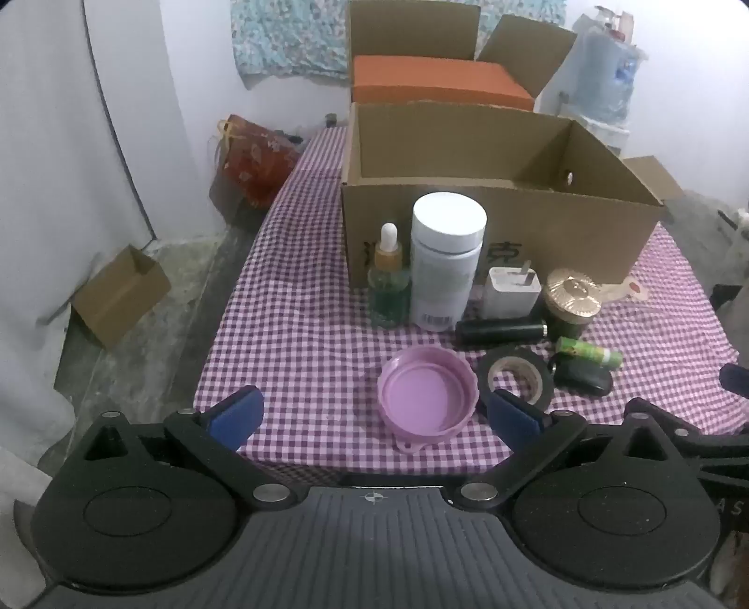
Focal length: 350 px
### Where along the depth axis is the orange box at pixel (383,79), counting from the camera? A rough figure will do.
0.66 m.

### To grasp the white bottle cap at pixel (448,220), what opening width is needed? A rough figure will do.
0.05 m.

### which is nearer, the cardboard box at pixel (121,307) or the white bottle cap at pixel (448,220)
The white bottle cap.

